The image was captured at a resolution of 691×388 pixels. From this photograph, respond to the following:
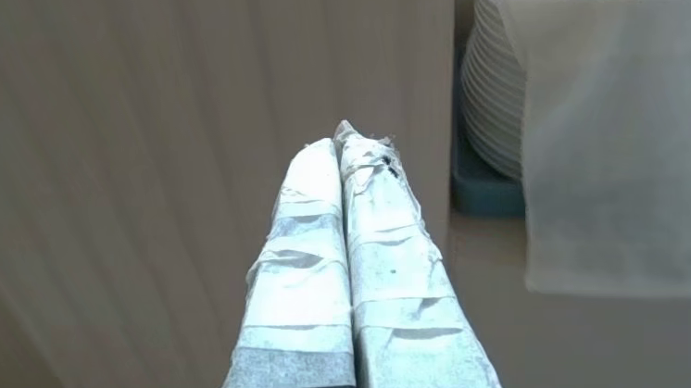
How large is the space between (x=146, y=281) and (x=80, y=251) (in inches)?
2.97

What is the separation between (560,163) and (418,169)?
146 mm

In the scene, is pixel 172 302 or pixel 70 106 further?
pixel 172 302

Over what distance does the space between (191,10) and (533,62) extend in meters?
0.272

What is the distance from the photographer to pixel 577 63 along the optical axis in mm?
482

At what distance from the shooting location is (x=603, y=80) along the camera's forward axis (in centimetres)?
48.5

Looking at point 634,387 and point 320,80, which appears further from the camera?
point 634,387

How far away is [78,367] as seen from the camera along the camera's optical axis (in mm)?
757

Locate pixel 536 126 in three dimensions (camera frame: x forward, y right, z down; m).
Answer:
(0.516, 0.160, -0.057)

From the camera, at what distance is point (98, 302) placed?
0.649 metres

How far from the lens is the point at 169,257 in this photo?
57.9 cm

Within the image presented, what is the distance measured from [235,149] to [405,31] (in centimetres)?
16.9

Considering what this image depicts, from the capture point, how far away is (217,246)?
0.555 metres

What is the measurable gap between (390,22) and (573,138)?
0.707 ft

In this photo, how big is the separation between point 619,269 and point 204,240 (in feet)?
1.201

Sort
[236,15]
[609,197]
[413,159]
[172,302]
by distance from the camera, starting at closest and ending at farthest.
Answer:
[236,15] < [413,159] < [609,197] < [172,302]

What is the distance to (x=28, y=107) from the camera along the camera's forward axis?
476mm

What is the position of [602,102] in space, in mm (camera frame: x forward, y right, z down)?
(493, 204, -73)

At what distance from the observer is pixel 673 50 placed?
0.467 metres

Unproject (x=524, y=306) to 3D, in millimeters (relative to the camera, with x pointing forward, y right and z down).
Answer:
(571, 166, 105)

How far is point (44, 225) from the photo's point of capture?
573mm

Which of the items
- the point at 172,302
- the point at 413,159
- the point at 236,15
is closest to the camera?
the point at 236,15

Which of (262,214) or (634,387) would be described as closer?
(262,214)
